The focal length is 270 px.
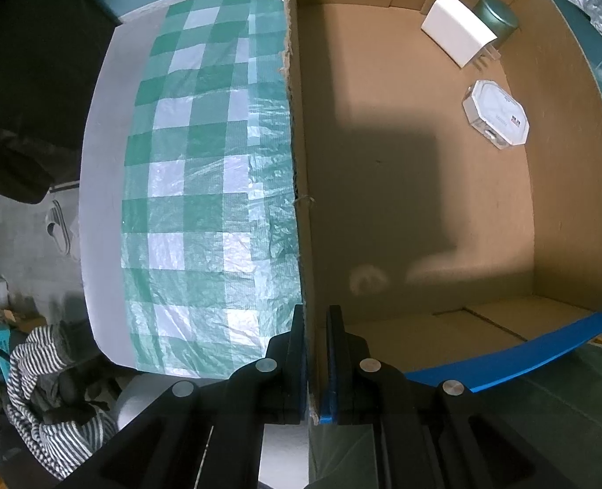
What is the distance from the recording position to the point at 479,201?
0.189 metres

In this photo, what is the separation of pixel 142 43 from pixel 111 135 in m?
0.111

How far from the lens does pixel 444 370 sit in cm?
10.1

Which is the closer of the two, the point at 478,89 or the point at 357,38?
the point at 478,89

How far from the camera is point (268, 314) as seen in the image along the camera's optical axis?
7.91 inches

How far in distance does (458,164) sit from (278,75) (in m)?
0.167

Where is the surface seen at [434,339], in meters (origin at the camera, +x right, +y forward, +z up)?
(0.083, 0.148, -0.060)

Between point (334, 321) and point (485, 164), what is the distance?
0.194 m

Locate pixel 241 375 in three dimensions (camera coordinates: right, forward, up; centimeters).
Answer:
(-1.9, 7.5, -4.0)

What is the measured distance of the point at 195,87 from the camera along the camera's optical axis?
0.194 m

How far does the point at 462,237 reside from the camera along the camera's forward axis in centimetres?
19.1

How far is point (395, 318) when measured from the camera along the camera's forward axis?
0.193m

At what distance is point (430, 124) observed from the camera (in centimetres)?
18.8

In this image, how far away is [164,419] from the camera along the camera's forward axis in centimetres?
5.5

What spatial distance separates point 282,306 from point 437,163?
16.6 centimetres

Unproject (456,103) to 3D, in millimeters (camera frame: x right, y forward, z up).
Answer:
(136, 186, 124)

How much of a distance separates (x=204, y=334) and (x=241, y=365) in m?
0.039

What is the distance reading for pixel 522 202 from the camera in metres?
0.187

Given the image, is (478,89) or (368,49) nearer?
(478,89)

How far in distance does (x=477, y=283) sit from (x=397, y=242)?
8.4cm
